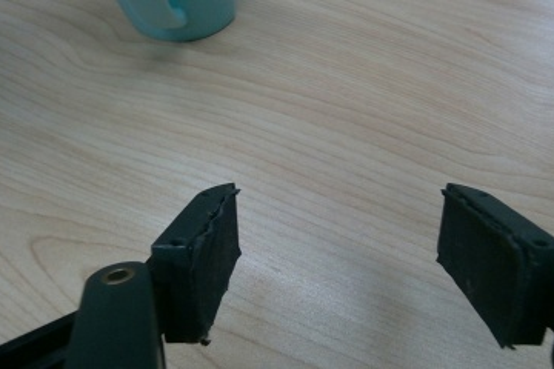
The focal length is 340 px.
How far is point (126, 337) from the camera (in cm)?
5.1
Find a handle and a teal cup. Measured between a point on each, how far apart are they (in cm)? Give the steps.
Handle: pixel (156, 19), depth ≈ 18.0 cm
Teal cup: pixel (180, 20), depth ≈ 17.5 cm
Difference in the image plane ≈ 1.6 cm
Depth difference = 18.0 - 17.5 = 0.5 cm
Distance = sqrt(difference in the image plane^2 + depth difference^2) = sqrt(1.6^2 + 0.5^2) = 1.7 cm
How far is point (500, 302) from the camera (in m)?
0.071
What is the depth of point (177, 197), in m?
0.147
